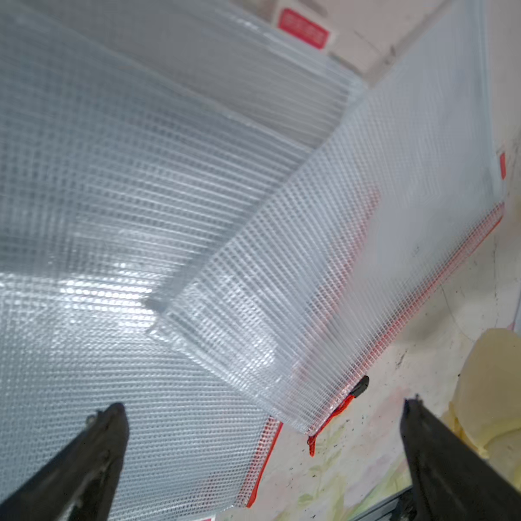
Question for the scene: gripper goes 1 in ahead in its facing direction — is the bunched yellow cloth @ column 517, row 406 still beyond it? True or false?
true
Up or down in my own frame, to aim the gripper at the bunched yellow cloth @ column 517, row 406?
In gripper coordinates, the vertical direction toward the bunched yellow cloth @ column 517, row 406 is down.
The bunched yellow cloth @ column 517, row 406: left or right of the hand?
The lateral correction needed for the bunched yellow cloth @ column 517, row 406 is to the right.
